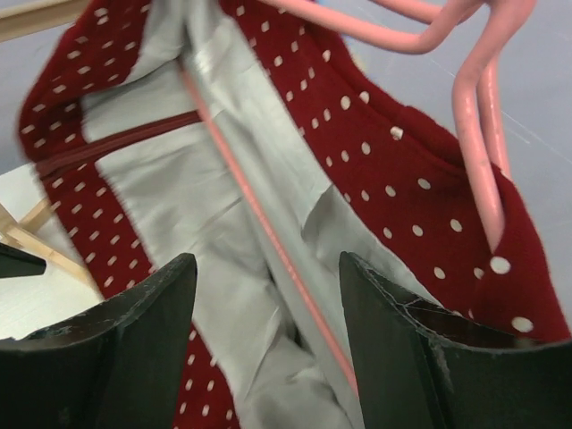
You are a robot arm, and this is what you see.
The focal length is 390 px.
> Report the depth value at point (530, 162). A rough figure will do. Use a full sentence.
The camera is separated from point (530, 162) by 0.42 m.
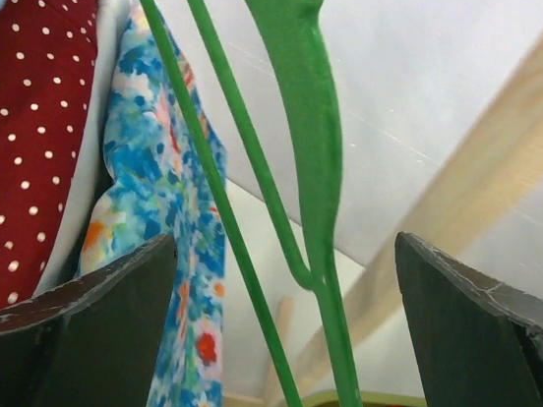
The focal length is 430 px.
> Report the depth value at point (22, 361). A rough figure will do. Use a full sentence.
The camera is separated from point (22, 361) by 0.07 m.
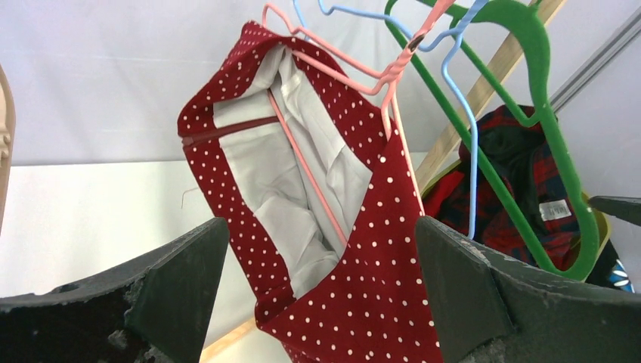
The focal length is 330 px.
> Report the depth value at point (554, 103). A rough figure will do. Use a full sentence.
The camera is separated from point (554, 103) by 0.80 m.
